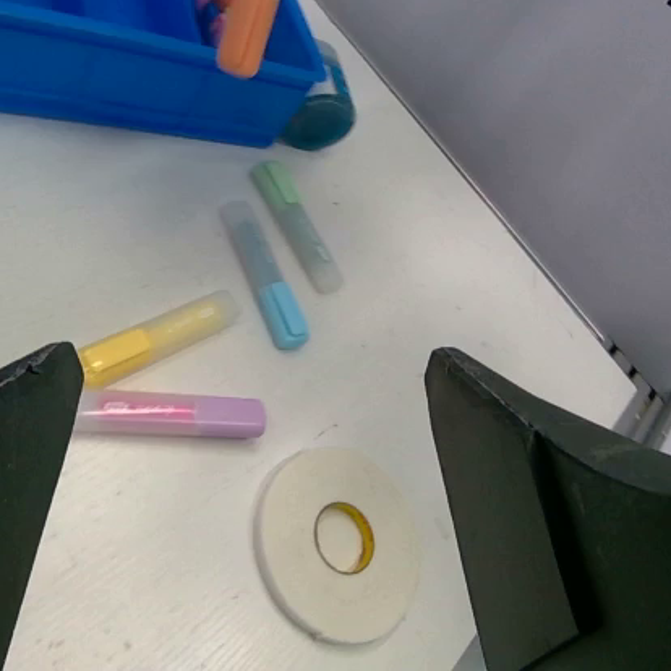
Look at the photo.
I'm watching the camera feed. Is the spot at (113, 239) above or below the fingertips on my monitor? above
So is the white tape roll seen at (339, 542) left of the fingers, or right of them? right
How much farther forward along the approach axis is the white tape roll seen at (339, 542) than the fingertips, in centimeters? 4.2 centimeters
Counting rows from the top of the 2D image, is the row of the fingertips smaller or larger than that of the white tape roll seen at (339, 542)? smaller
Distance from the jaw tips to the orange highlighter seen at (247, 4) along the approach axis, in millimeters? 232 millimeters
